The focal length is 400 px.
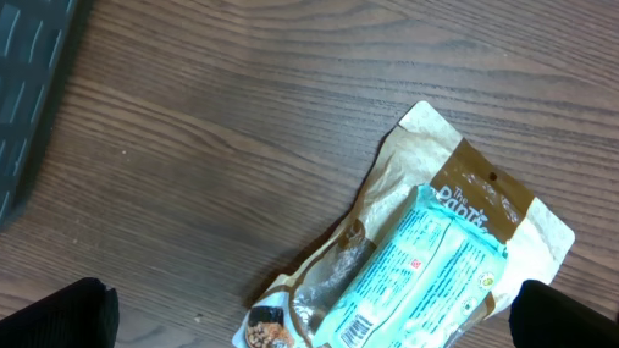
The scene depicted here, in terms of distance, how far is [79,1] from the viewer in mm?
261

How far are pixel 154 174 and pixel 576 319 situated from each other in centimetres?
27.9

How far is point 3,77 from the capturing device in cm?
20.3

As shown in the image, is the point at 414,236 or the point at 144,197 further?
the point at 144,197

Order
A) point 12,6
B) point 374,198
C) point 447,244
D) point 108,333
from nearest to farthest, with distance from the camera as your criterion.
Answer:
point 108,333 < point 12,6 < point 447,244 < point 374,198

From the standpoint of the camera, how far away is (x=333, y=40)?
0.293 m

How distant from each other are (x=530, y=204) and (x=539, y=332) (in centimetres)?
23.9

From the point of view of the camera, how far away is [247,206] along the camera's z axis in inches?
11.88

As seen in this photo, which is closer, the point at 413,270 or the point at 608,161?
the point at 413,270

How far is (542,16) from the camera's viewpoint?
297 mm

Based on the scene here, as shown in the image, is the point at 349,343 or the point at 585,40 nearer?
the point at 349,343

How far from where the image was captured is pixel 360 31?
29.3 cm

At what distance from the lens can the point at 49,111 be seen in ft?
0.911

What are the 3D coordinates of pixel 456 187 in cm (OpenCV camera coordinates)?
(10.4, 0.9, 28.4)

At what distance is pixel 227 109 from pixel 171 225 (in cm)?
9.8

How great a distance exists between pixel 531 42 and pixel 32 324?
0.339 meters

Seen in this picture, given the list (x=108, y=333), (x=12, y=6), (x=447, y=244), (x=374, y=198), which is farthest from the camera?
(x=374, y=198)

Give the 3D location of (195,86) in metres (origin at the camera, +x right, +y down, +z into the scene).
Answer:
(-0.085, -0.066, 0.292)

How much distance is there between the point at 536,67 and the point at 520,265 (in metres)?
0.148

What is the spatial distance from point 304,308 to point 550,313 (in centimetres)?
21.9

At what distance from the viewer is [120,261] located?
0.302 metres

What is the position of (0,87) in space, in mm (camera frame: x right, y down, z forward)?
(-165, -46, 204)

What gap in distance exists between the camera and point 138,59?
0.289m
